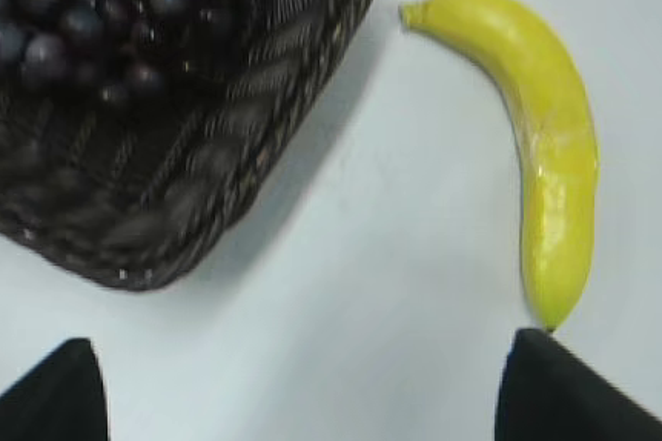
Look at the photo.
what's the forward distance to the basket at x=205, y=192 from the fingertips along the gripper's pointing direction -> About 166 millimeters
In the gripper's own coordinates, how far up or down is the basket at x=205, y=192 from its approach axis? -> 27 millimeters down
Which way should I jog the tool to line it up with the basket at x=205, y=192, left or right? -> Left
